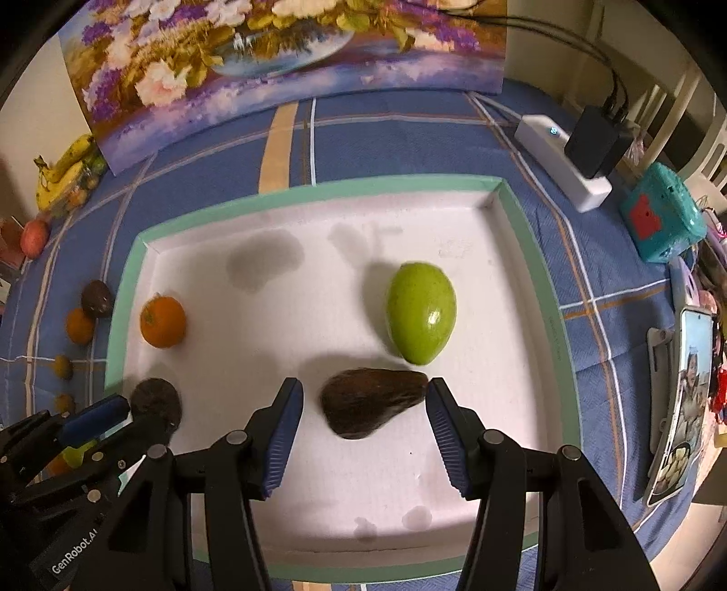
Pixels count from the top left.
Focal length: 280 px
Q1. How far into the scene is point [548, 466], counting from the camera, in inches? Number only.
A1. 2.4

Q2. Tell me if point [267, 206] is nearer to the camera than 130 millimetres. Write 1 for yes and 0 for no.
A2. 0

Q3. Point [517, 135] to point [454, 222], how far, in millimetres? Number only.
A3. 165

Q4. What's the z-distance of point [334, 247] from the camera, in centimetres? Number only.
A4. 18.2

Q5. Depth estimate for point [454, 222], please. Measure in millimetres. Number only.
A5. 184

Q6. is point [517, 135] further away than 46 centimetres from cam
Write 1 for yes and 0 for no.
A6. 0

